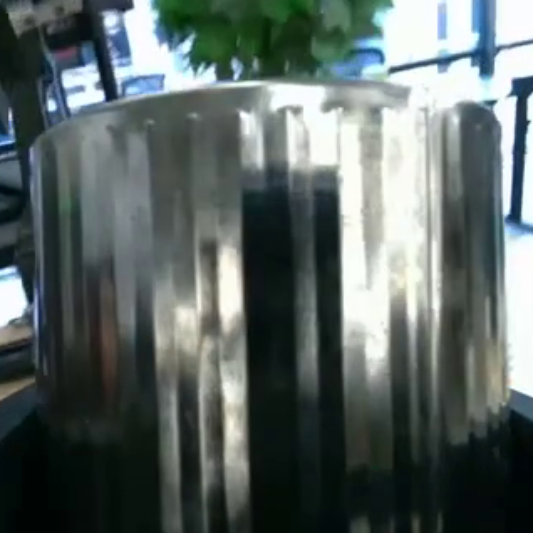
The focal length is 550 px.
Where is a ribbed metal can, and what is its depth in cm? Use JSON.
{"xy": [270, 336], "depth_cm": 6.3}
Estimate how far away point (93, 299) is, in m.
0.069
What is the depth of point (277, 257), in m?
0.063
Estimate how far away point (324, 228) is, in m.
0.063
